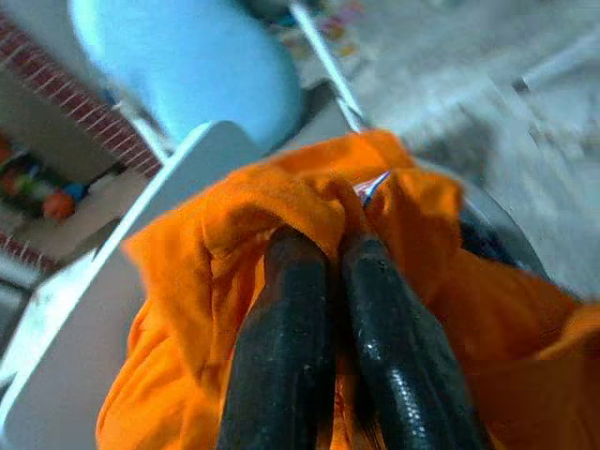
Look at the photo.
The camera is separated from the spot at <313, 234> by 0.079 metres.
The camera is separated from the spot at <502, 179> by 0.935 metres.
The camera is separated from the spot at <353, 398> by 0.069 metres.
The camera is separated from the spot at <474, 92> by 1.146 metres.
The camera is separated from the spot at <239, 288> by 0.099 metres.
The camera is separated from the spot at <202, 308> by 0.099 metres.
